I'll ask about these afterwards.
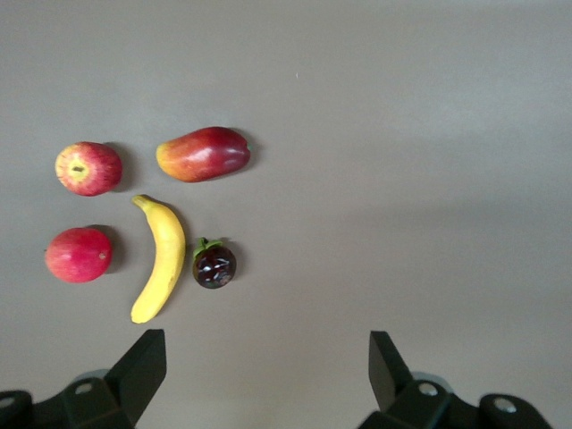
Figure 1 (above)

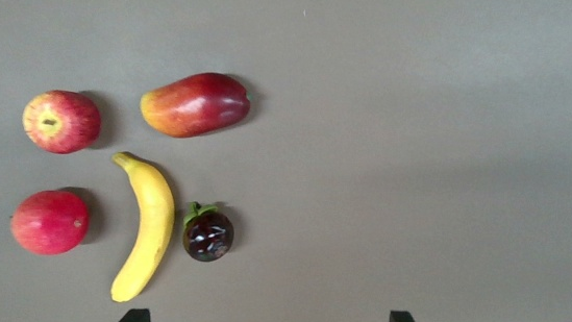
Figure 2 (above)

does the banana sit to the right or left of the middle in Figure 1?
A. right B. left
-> B
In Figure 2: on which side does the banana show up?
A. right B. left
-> B
